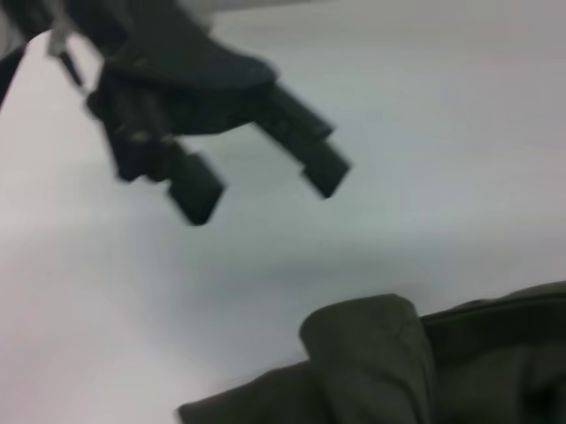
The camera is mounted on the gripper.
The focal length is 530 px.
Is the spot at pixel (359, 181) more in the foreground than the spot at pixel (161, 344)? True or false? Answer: false
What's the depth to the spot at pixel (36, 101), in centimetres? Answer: 52.6 centimetres
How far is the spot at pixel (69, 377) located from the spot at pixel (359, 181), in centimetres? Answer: 24.1 centimetres
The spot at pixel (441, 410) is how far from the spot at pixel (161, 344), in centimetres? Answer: 15.8 centimetres
